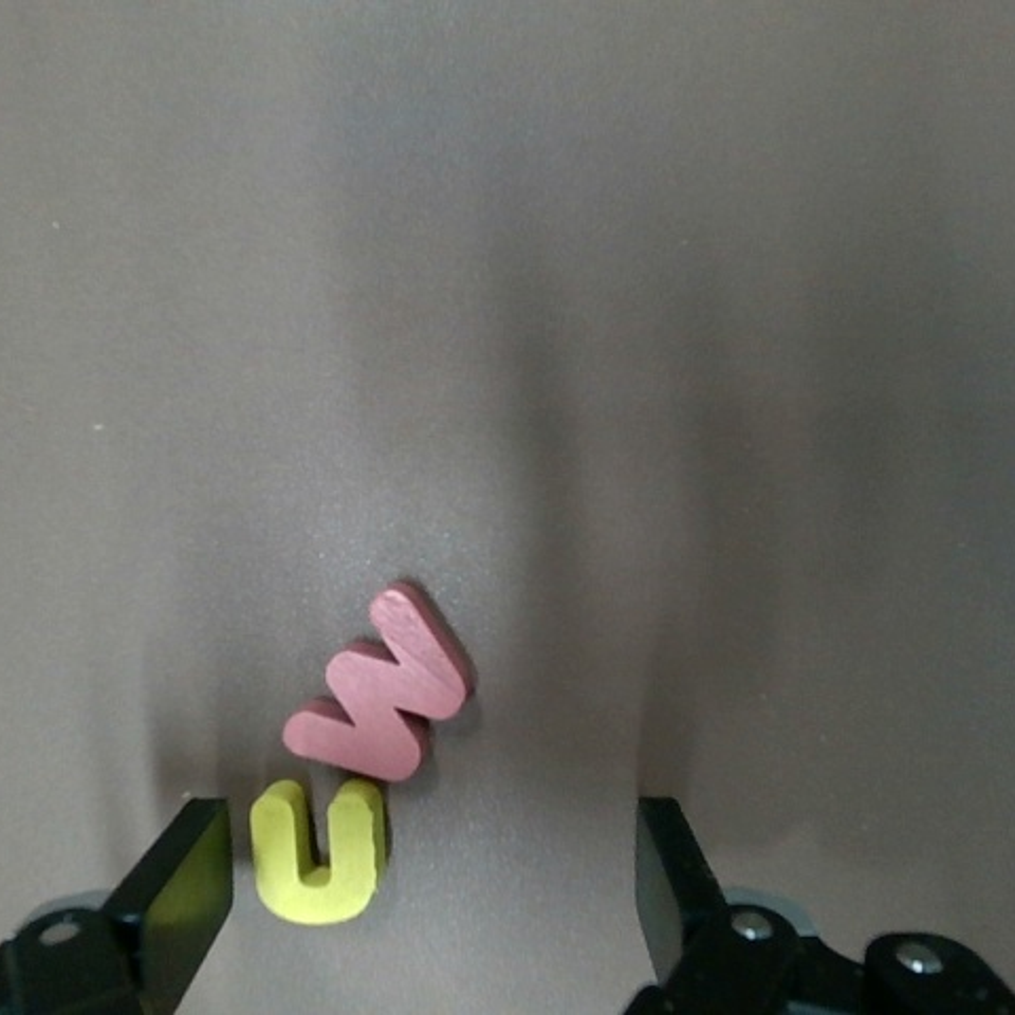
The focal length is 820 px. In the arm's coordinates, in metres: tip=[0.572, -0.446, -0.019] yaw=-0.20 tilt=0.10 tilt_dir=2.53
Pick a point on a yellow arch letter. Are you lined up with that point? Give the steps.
Yellow arch letter: at (305, 893)
Going straight down, the gripper lands at: (432, 826)
Offset right in the picture ≈ -0.020 m
Offset up in the picture ≈ -0.005 m
Picture right, in the arm's axes = (cos(yaw), sin(yaw)) = (cos(-0.20), sin(-0.20)) = (0.980, -0.199)
Picture up, in the arm's axes = (-sin(yaw), cos(yaw)) = (0.199, 0.980)
Move = offset right × picture right + offset up × picture up = -0.020 × (0.980, -0.199) + (-0.005) × (0.199, 0.980) = (-0.021, -0.001) m
New position = tip + move = (0.572, -0.446) + (-0.021, -0.001) = (0.551, -0.447) m
Distance to move = √((-0.021)² + (-0.001)²) = 0.021 m
Lined up (within 0.02 m)? 0.021 ≥ 0.02, so no
